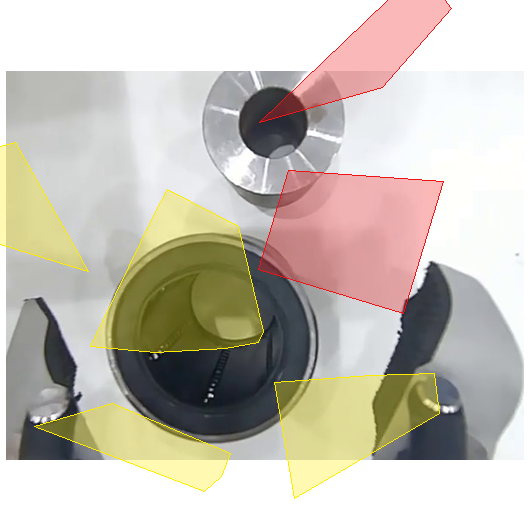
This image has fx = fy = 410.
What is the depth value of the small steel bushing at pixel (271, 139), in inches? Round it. 4 in, roughly.
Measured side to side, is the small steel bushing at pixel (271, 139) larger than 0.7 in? Yes.
